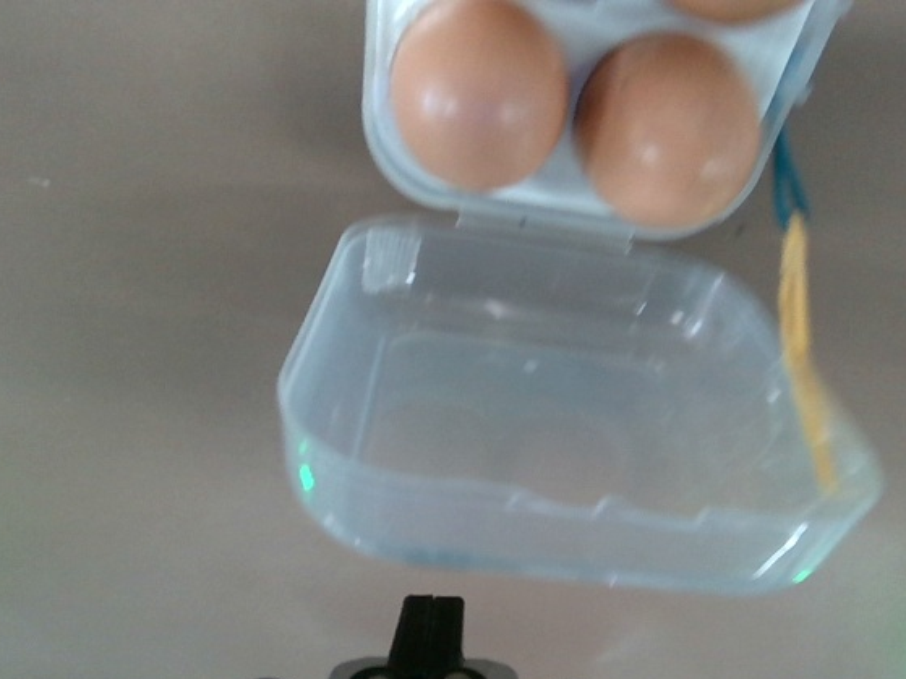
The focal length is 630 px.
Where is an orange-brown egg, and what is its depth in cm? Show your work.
Location: (478, 72)
Edge pixels: (391, 95), (568, 95)
Apparent span = 568 - 391 = 177 px
Physical span: about 4.1 cm
Distance = focal length * physical span / apparent span = 630 * 4.1 / 177 = 14.6 cm
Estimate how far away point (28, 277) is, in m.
0.217
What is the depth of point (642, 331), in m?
0.229
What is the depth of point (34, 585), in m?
0.342
